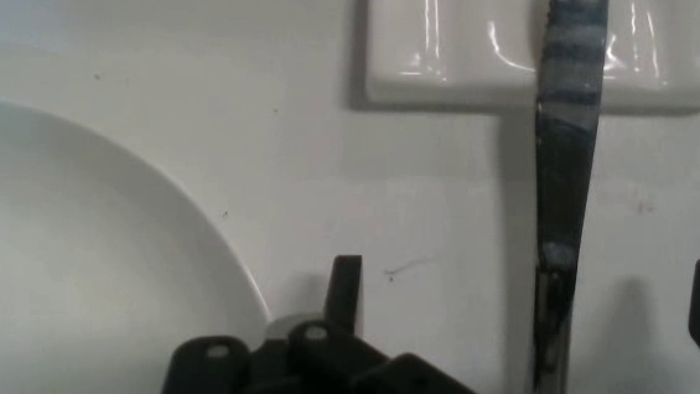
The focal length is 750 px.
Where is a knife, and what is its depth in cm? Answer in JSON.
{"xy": [575, 41], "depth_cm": 21.0}
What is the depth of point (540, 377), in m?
0.212
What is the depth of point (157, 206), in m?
0.204
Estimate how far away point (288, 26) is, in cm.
22.7
